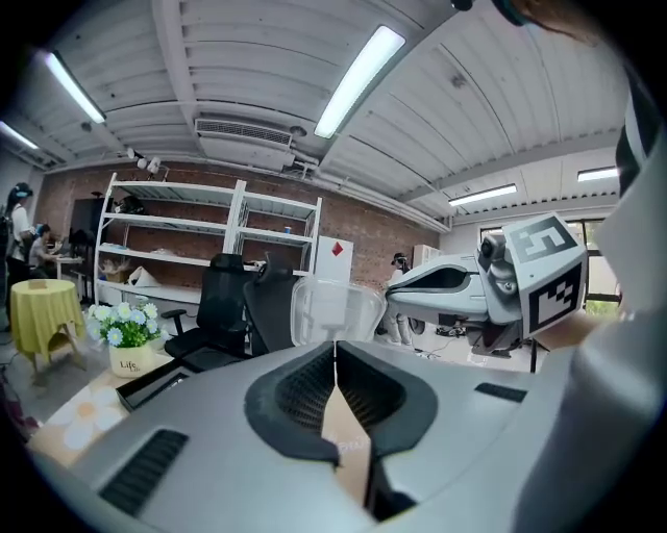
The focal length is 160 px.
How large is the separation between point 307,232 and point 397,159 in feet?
5.948

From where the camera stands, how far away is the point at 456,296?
12.3 centimetres

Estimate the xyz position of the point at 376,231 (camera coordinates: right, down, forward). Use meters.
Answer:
(0.887, -0.691, 3.094)

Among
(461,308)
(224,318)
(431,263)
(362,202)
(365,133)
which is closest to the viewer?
(461,308)

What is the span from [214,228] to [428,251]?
4.023m

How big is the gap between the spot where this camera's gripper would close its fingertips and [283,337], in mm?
826

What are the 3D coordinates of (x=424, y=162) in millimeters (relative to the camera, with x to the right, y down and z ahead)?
(1415, -1591, 1975)

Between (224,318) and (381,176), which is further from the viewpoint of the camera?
(381,176)

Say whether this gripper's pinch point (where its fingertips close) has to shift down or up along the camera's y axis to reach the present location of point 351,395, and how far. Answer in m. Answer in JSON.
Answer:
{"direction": "down", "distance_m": 0.025}

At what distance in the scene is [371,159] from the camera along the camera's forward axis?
217.9cm

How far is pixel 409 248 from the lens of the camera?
3476 mm

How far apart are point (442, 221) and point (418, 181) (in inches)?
78.66

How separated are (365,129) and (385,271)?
8.286 feet

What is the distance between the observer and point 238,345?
1.031 meters

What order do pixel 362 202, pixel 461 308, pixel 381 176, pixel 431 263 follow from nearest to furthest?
pixel 461 308 → pixel 431 263 → pixel 381 176 → pixel 362 202

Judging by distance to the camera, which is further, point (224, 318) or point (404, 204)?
point (404, 204)

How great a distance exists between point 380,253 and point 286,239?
197.4cm

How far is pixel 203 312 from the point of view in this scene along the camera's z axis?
1.097 metres

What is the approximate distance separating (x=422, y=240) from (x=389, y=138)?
9.009ft

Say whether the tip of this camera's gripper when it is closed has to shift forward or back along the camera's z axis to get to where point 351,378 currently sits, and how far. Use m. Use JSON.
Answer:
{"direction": "back", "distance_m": 0.028}

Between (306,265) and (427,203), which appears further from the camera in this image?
(427,203)

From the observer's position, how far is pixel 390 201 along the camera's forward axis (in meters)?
2.708

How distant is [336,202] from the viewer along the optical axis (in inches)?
107.63

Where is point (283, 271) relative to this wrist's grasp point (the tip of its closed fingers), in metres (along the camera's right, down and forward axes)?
(-0.288, -0.021, 0.764)

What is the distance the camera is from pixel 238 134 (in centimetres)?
140.7

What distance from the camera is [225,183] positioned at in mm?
1973

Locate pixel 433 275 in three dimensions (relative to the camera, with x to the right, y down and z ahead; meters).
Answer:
(0.120, 0.012, 0.170)
